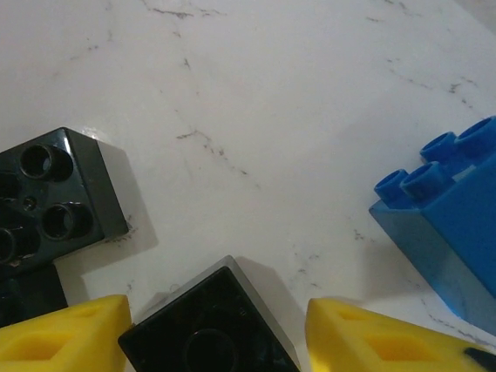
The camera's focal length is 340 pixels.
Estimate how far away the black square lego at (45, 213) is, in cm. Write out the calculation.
Actual size ≈ 3.2 cm
Edges: (20, 144), (61, 255)
Size in the image = sqrt((61 - 20)^2 + (255 - 144)^2) = 118 px
Distance = focal length * actual size / size in the image = 340 * 3.2 / 118 = 9.2 cm
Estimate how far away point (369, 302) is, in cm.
9.8
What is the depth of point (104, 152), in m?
0.11
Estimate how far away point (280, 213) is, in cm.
10.1
